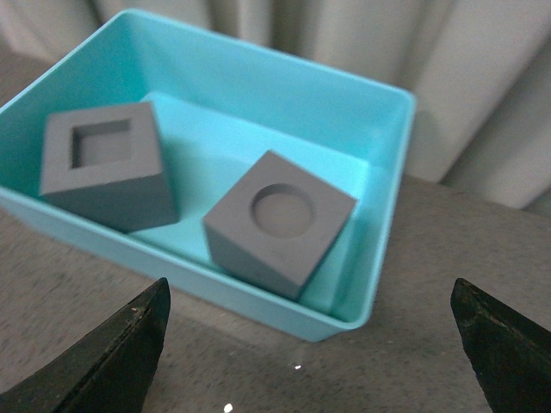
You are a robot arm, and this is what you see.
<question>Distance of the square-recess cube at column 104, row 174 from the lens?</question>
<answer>Approx. 27.0 cm</answer>
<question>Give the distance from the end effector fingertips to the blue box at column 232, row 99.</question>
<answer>Approx. 34.2 cm</answer>
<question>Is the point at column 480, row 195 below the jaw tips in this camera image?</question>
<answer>No</answer>
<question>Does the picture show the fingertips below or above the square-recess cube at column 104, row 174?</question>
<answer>Below</answer>
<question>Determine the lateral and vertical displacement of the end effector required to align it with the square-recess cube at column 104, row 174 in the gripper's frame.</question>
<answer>Left: 14.4 cm / down: 4.0 cm</answer>
